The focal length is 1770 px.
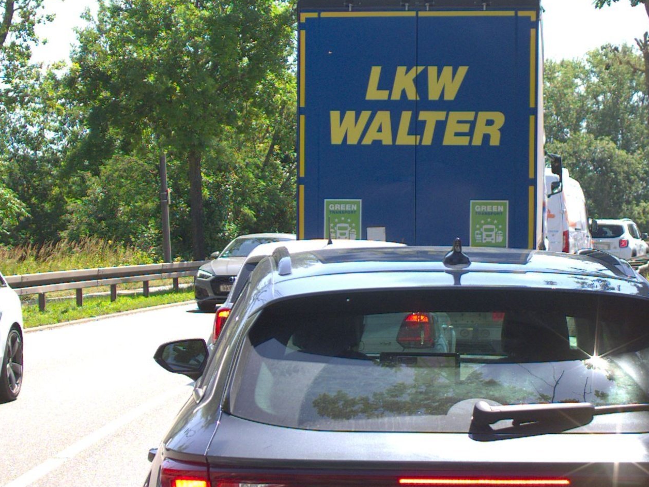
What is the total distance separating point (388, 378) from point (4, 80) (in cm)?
2465

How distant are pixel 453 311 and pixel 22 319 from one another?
11262 mm

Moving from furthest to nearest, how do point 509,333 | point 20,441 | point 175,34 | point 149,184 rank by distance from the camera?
1. point 149,184
2. point 175,34
3. point 20,441
4. point 509,333

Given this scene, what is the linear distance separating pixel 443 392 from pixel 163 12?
113 feet

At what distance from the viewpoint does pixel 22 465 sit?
37.5 ft

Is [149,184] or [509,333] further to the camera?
[149,184]

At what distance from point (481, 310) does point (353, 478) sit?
0.60 m

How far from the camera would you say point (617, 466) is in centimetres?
391

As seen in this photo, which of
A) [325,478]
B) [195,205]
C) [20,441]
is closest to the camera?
[325,478]

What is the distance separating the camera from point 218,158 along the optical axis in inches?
1678

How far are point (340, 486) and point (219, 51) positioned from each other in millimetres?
34387

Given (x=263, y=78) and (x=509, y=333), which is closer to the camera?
(x=509, y=333)

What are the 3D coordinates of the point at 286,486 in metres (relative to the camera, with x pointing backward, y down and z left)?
(-3.85, 0.53, 0.08)

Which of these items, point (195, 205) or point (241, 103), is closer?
point (241, 103)

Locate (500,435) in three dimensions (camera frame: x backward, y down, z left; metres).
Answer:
(-3.97, 0.43, -0.39)

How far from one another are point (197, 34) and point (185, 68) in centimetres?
152

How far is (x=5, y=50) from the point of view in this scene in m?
27.3

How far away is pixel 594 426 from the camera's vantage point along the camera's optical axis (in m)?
4.10

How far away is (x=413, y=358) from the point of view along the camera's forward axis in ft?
14.0

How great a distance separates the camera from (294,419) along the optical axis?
162 inches

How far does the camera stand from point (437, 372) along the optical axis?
14.2 ft

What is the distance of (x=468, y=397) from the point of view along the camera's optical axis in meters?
4.21

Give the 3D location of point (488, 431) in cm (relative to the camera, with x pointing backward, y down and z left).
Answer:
(-400, 42, -37)
